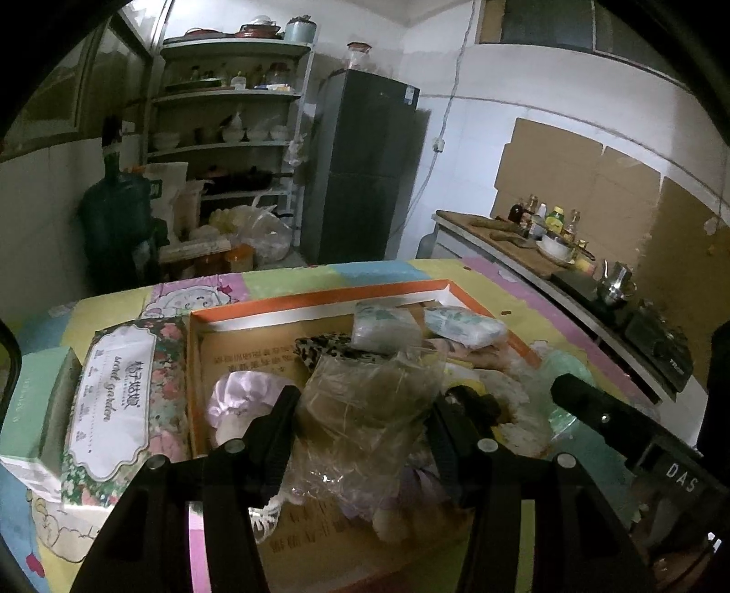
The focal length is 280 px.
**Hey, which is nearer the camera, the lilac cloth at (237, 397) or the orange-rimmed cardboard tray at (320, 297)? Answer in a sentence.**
It's the lilac cloth.

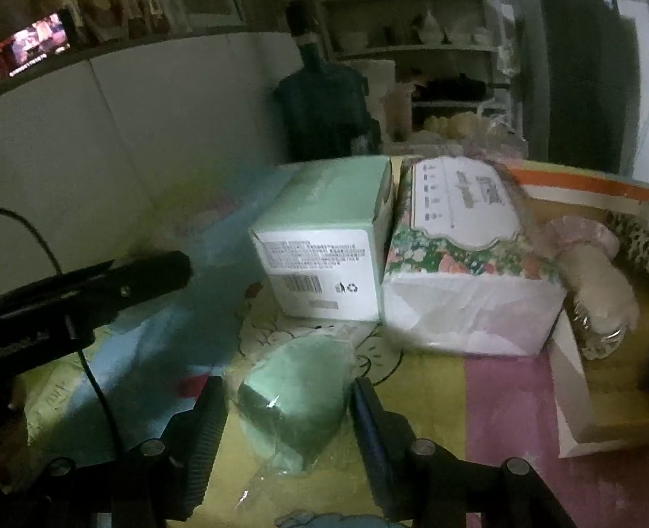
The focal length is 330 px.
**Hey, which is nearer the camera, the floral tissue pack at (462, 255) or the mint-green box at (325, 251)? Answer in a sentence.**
It's the floral tissue pack.

